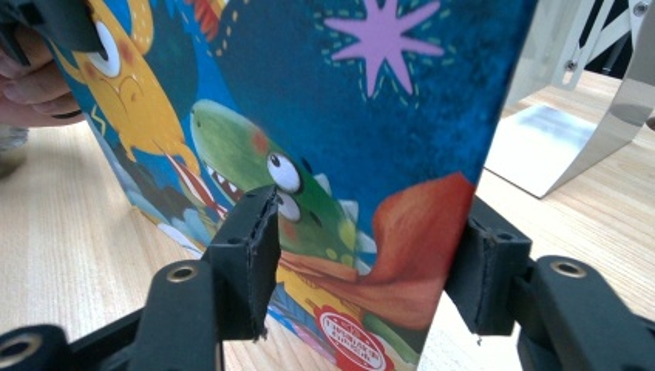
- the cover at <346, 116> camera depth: 6.9 cm
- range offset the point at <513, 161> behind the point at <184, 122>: 15.1 cm
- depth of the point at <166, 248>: 21.6 cm
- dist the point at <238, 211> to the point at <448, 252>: 5.0 cm
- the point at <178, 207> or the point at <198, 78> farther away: The point at <178, 207>
